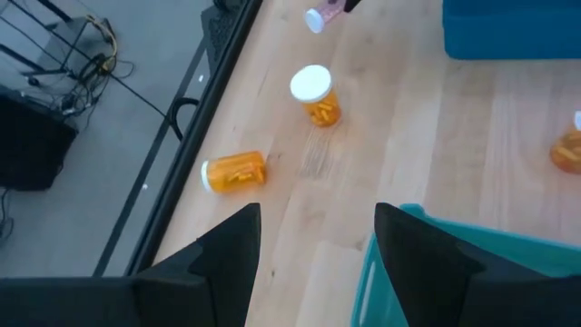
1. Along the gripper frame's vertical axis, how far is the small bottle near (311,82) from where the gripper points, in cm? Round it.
Up: 3 centimeters
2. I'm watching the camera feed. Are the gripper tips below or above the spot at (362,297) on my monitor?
Above
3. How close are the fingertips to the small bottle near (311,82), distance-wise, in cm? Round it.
23 centimeters
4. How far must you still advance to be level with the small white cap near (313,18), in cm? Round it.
27 centimeters
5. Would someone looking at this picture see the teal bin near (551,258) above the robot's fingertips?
No
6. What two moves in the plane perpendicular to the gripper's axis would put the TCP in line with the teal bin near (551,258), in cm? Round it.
Right: 18 centimeters, down: 8 centimeters
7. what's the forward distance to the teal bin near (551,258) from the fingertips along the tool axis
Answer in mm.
79 millimeters
